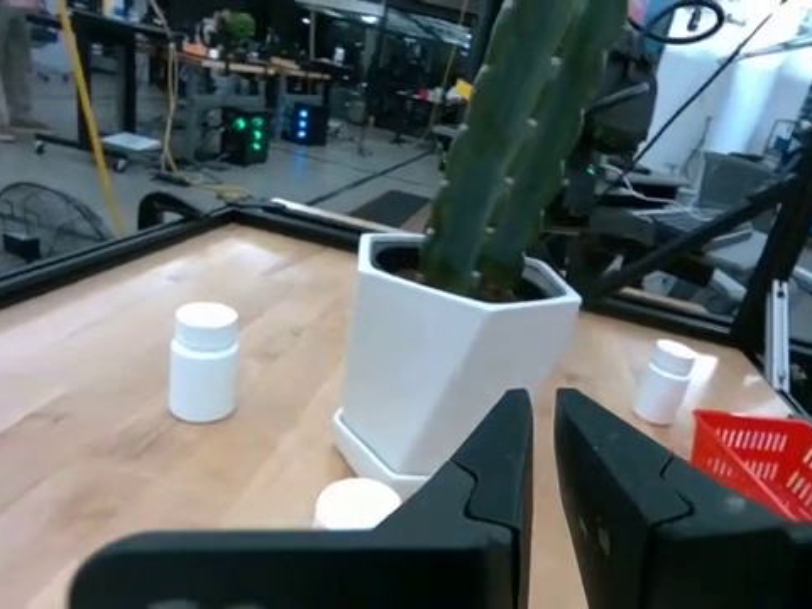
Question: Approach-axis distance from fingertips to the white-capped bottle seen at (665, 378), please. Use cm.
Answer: 34.3

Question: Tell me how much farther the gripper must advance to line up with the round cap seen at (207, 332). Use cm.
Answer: 21.4

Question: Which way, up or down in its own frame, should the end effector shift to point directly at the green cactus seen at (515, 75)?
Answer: up

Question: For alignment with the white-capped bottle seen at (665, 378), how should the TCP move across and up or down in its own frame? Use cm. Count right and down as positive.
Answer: +14.7, +16.8

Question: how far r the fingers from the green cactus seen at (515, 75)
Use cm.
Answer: 21.4

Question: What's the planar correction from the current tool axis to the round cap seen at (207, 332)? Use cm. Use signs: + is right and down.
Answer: -18.4, +7.2

